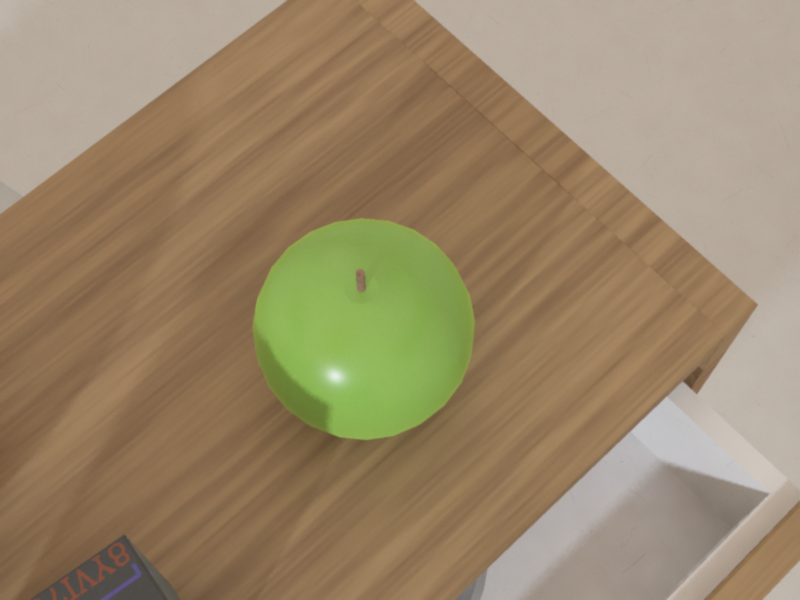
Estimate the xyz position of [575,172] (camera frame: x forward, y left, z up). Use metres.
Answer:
(0.425, -0.059, 0.043)

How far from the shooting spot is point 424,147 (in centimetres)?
42.9

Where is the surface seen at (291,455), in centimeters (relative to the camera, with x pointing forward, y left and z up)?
(38.7, 3.3, -4.8)

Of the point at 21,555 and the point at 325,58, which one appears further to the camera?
the point at 325,58

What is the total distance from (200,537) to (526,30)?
1.54 m

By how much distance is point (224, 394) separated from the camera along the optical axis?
0.39 meters

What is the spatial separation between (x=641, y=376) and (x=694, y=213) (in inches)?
53.72

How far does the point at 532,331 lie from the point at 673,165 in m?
1.40

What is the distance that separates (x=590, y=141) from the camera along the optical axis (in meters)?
1.76

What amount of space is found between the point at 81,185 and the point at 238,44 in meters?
0.07

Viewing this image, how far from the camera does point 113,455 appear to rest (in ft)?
1.27

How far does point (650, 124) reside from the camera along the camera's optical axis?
1769mm

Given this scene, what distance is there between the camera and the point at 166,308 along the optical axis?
40.6cm

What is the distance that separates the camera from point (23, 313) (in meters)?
0.41

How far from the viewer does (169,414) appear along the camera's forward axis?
392mm

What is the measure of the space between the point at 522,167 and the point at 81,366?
15.9cm

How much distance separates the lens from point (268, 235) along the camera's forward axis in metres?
0.42

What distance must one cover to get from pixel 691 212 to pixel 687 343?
135.5cm

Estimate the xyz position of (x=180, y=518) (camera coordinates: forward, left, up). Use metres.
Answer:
(0.379, 0.066, -0.066)

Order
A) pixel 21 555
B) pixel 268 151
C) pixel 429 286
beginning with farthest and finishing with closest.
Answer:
pixel 268 151 → pixel 21 555 → pixel 429 286

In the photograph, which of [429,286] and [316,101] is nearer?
[429,286]

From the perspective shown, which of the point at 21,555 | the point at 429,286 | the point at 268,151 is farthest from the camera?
the point at 268,151
